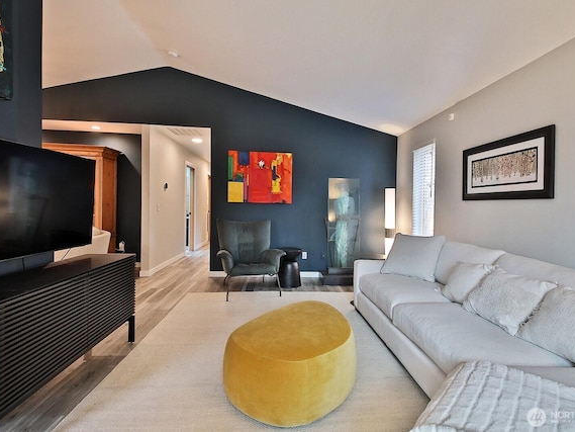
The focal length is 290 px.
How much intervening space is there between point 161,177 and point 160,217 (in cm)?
69

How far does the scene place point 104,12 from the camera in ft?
9.93

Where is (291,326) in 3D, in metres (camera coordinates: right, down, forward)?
(0.03, 0.70, 1.81)

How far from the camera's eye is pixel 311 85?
373 centimetres

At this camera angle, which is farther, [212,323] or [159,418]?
[212,323]

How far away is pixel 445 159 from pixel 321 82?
1821 mm

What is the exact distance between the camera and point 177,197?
595 centimetres

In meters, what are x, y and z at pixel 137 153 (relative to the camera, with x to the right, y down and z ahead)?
(-2.72, -1.14, 5.30)

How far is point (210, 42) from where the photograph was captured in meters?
3.35

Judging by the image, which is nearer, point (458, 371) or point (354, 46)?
point (458, 371)

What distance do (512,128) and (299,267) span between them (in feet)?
10.4

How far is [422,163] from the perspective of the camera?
4.02 m

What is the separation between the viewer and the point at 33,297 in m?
1.50

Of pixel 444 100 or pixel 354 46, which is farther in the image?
pixel 444 100

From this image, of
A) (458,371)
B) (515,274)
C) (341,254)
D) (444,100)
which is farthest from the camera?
(341,254)

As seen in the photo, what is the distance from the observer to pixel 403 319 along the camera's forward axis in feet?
6.60

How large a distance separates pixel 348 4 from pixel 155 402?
3.03 metres

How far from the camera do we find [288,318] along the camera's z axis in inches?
76.3

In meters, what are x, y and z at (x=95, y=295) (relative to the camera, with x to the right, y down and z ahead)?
(-1.31, 0.55, 2.00)

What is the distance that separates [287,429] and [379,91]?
11.3ft

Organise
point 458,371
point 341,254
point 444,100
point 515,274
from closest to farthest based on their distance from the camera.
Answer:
point 458,371 < point 515,274 < point 444,100 < point 341,254

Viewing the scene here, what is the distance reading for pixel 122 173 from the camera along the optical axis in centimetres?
531

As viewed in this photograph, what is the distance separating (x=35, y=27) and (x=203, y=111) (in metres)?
2.57
